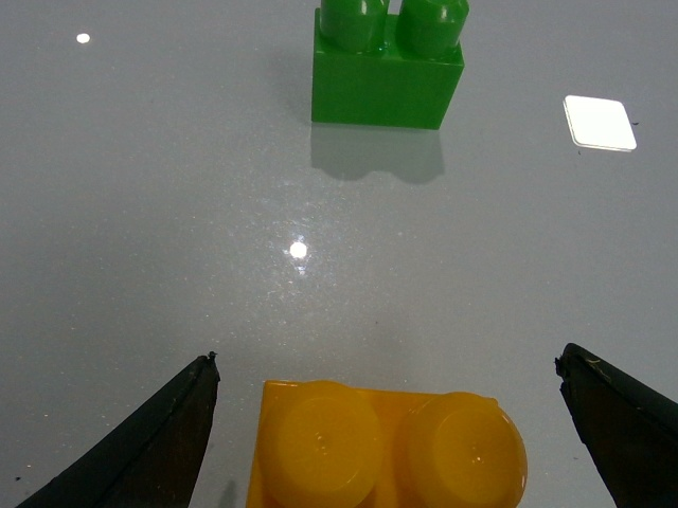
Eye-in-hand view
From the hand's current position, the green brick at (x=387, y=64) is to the right.
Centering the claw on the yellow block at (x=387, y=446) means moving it 0.002 meters right and 0.014 meters down.
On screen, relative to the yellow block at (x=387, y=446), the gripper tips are higher.
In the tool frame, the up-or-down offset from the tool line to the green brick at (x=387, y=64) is 0.053 meters up.
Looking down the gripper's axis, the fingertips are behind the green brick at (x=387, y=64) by 0.114 meters.
